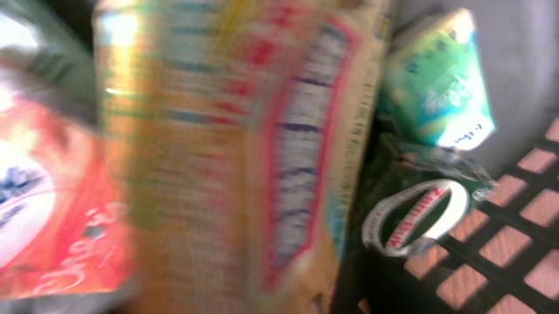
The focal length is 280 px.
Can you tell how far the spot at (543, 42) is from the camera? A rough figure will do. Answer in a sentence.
Along the camera's viewing axis, the spot at (543, 42) is 0.19 m out.
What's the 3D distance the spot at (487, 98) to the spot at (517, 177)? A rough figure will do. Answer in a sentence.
The distance from the spot at (487, 98) to the spot at (517, 177) is 0.06 m.
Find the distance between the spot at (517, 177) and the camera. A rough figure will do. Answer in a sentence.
The spot at (517, 177) appears at a camera distance of 0.19 m.
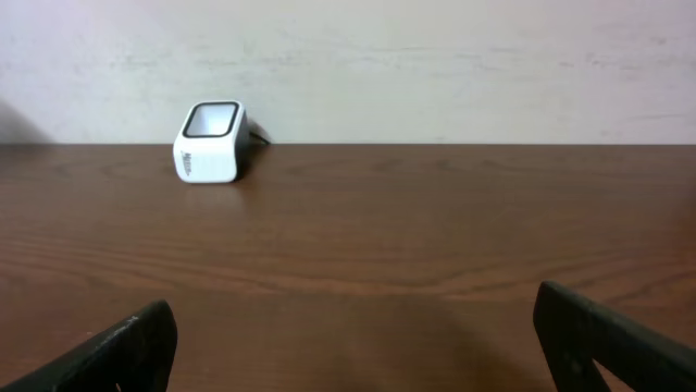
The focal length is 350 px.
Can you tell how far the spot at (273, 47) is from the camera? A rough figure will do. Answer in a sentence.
Along the camera's viewing axis, the spot at (273, 47) is 0.54 m out.
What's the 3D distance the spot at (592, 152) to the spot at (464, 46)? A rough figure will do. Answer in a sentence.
The distance from the spot at (592, 152) to the spot at (464, 46) is 0.27 m.
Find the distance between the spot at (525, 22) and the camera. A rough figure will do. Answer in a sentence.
The spot at (525, 22) appears at a camera distance of 0.49 m.
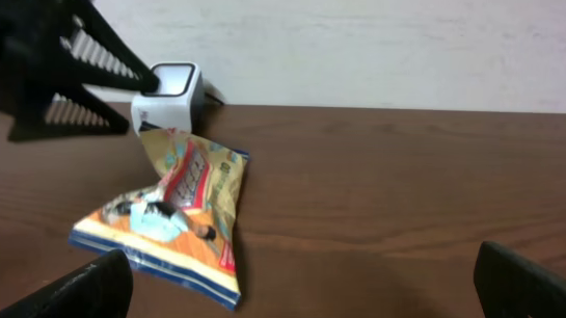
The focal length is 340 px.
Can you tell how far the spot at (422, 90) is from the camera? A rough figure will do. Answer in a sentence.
Along the camera's viewing axis, the spot at (422, 90) is 0.56 m out.
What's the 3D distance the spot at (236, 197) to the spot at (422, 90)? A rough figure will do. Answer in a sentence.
The distance from the spot at (236, 197) to the spot at (422, 90) is 0.38 m.
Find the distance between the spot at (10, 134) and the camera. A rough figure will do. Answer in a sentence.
The spot at (10, 134) appears at a camera distance of 0.24 m.
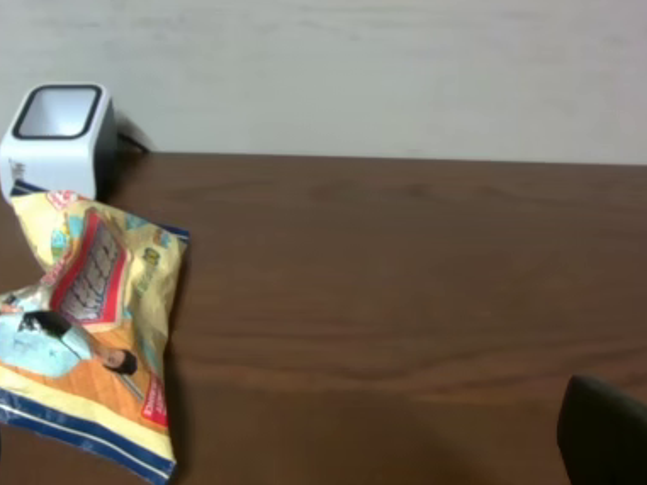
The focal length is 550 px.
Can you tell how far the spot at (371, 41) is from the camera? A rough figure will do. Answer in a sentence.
Along the camera's viewing axis, the spot at (371, 41) is 0.54 m out.
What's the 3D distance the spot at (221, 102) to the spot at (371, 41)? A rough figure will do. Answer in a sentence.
The distance from the spot at (221, 102) to the spot at (371, 41) is 0.16 m.
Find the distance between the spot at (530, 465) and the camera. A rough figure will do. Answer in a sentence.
The spot at (530, 465) appears at a camera distance of 0.28 m.
